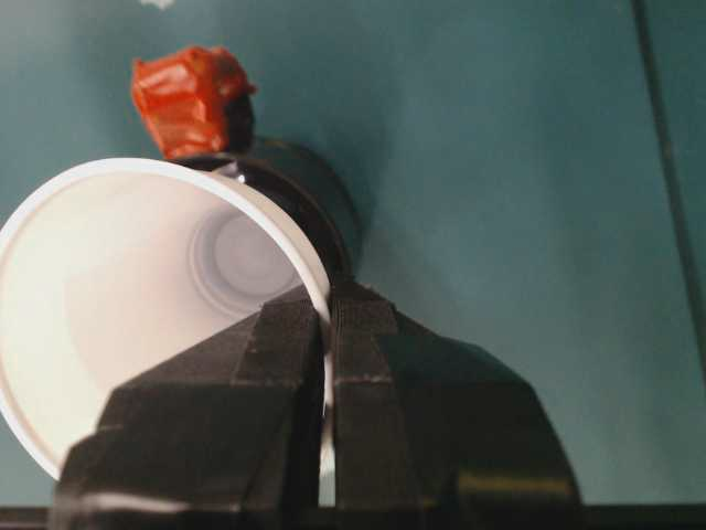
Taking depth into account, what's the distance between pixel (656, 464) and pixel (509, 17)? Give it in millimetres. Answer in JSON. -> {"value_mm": 179}
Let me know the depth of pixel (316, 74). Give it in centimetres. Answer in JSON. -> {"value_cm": 23.7}
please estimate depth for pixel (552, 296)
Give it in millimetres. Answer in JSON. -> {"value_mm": 255}
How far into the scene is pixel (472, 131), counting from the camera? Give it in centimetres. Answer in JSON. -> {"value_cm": 24.0}
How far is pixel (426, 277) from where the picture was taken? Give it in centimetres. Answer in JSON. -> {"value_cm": 25.6}
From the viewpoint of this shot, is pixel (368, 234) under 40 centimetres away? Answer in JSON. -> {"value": true}
